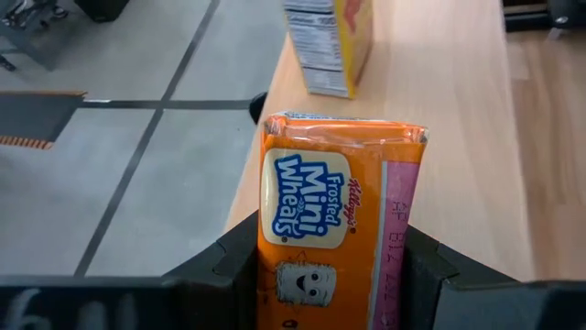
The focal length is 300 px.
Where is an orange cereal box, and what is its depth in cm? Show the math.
Pixel: (341, 161)
Endpoints: (259, 220), (406, 226)
Size in pixels = √((406 - 259)² + (226 - 220)²) = 147 px
Physical size ≈ 3.6 cm
Depth = focal length · physical size / size in pixels = 300 · 3.6 / 147 = 7.3 cm
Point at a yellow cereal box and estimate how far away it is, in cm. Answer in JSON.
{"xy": [330, 23], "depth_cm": 18.5}
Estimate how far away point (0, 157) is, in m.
2.091
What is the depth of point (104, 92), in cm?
212.2
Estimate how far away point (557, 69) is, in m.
0.372
